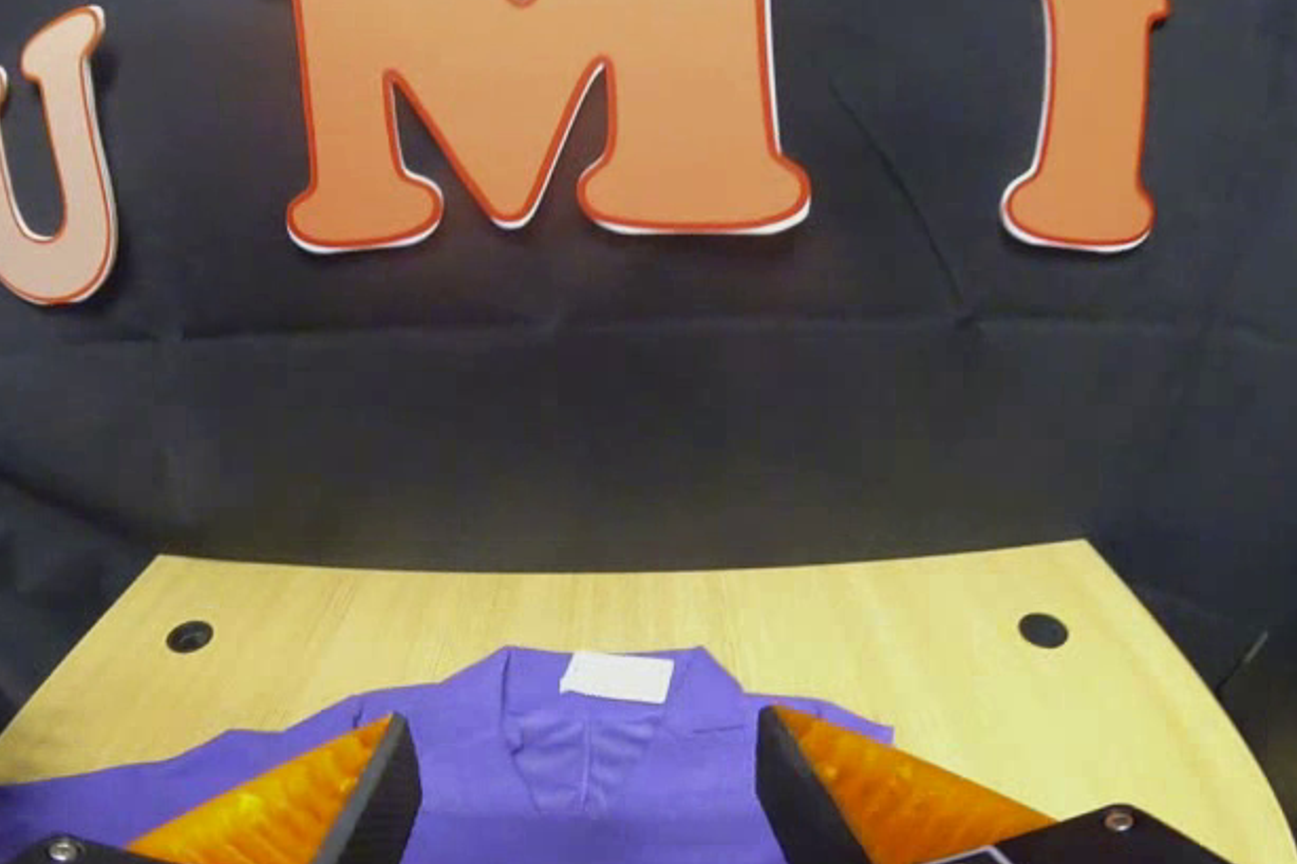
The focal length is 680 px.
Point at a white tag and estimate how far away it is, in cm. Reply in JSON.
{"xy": [628, 679], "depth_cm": 51.6}
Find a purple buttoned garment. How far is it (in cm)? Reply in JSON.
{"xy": [571, 778], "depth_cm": 42.6}
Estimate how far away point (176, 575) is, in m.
0.684
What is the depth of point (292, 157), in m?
0.409
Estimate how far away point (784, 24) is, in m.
0.324
